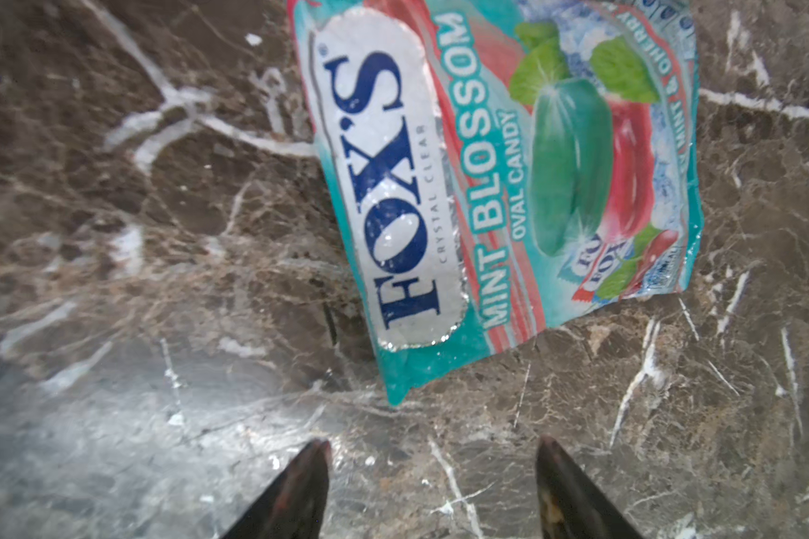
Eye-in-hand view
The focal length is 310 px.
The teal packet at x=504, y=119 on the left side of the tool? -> No
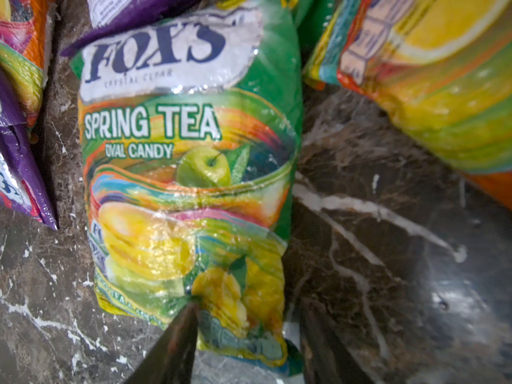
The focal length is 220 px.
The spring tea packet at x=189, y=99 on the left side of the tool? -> Yes
